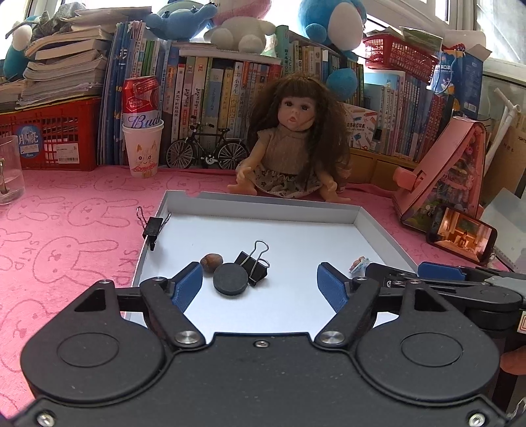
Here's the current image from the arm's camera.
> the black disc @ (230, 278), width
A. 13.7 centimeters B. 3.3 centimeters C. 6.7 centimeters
B
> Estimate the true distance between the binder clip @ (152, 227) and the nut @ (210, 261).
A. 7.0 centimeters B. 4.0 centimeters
A
